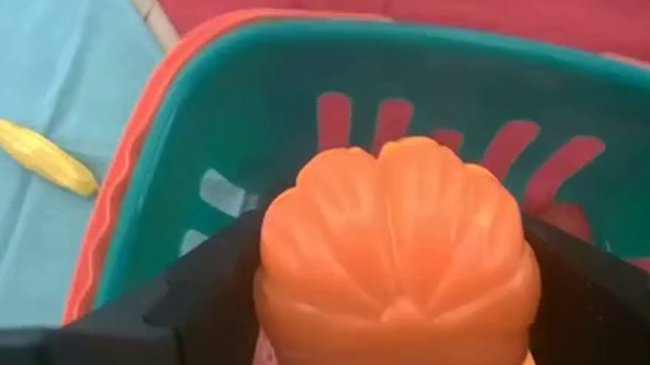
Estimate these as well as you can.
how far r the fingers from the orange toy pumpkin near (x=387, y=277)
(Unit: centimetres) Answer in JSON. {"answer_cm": 3.5}
